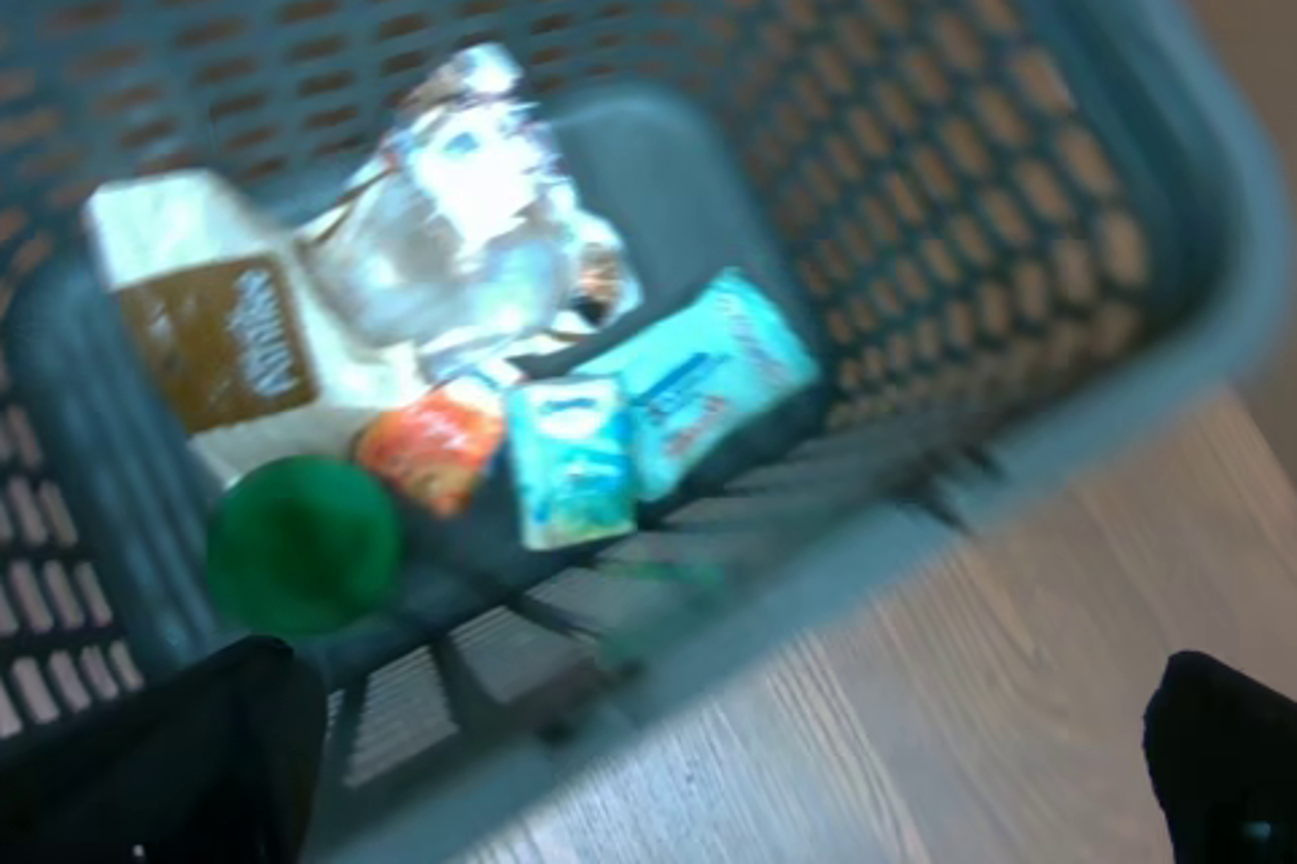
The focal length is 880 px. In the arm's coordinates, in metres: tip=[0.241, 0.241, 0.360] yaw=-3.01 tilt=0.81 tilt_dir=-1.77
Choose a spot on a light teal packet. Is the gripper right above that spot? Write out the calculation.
Light teal packet: pixel (714, 364)
Where the gripper would land: (553, 668)
Error right in the image ≈ 0.101 m
Error up in the image ≈ 0.146 m
Image right, in the arm's axes = (cos(yaw), sin(yaw)) = (cos(-3.01), sin(-3.01)) = (-0.991, -0.131)
Image up, in the arm's axes = (-sin(yaw), cos(yaw)) = (0.131, -0.991)
Move = error right × image right + error up × image up = 0.101 × (-0.991, -0.131) + 0.146 × (0.131, -0.991) = (-0.081, -0.158) m
New position = tip + move = (0.241, 0.241) + (-0.081, -0.158) = (0.160, 0.083) m
Distance to move = √((-0.081)² + (-0.158)²) = 0.178 m
Lined up (within 0.02 m)? 0.178 ≥ 0.02, so no
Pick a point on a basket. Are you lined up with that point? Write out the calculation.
Basket: pixel (894, 109)
Where the gripper would land: (553, 668)
Error right in the image ≈ 0.141 m
Error up in the image ≈ 0.229 m
Image right, in the arm's axes = (cos(yaw), sin(yaw)) = (cos(-3.01), sin(-3.01)) = (-0.991, -0.131)
Image up, in the arm's axes = (-sin(yaw), cos(yaw)) = (0.131, -0.991)
Move = error right × image right + error up × image up = 0.141 × (-0.991, -0.131) + 0.229 × (0.131, -0.991) = (-0.110, -0.245) m
New position = tip + move = (0.241, 0.241) + (-0.110, -0.245) = (0.131, -0.004) m
Distance to move = √((-0.110)² + (-0.245)²) = 0.269 m
Lined up (within 0.02 m)? 0.269 ≥ 0.02, so no
